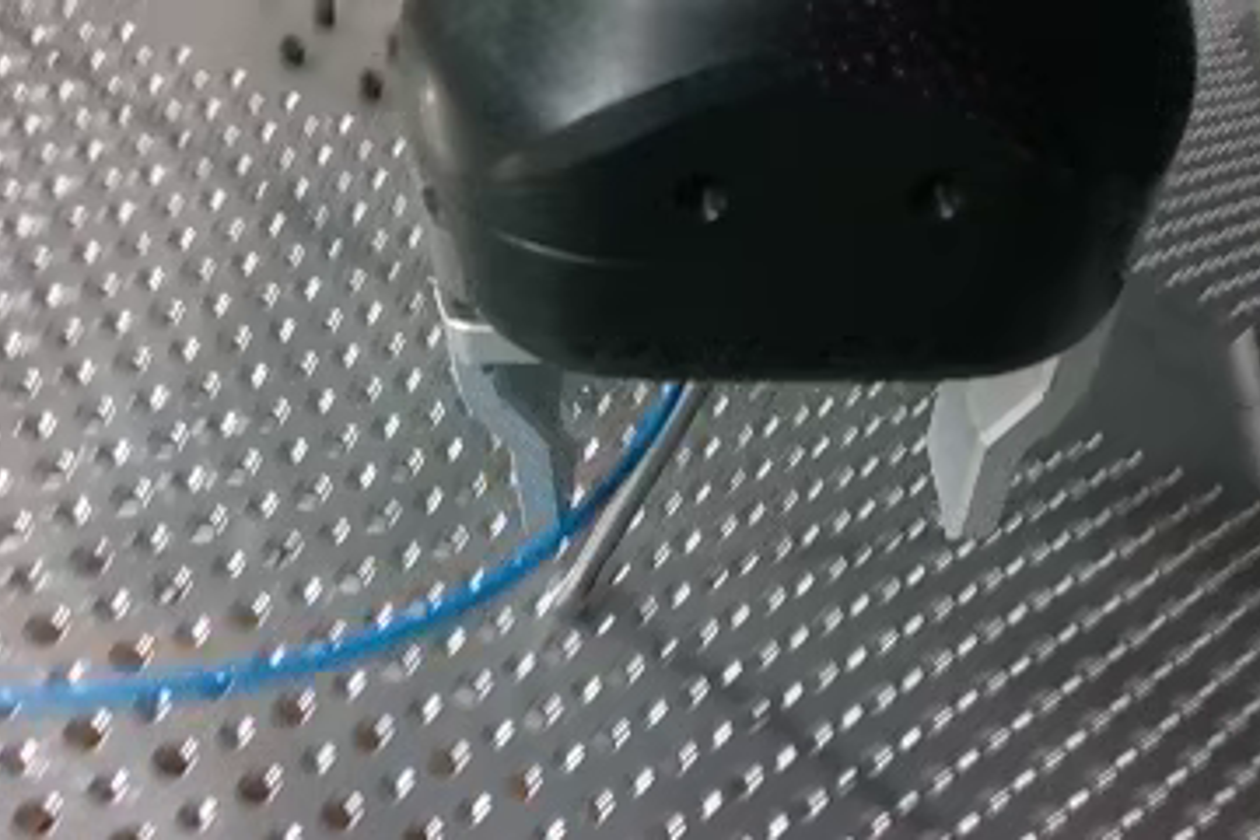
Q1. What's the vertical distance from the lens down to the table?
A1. About 268 millimeters

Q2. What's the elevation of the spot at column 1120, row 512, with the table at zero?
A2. About 0 millimeters

